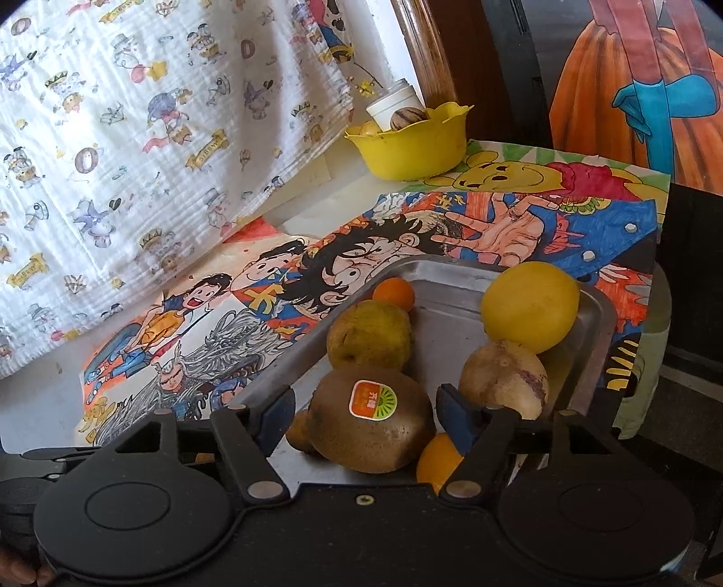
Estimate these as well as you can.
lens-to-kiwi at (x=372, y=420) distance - 0.146m
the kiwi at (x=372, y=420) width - 0.063m
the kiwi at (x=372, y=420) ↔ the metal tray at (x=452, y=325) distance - 0.118m
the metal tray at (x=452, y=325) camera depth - 0.240m
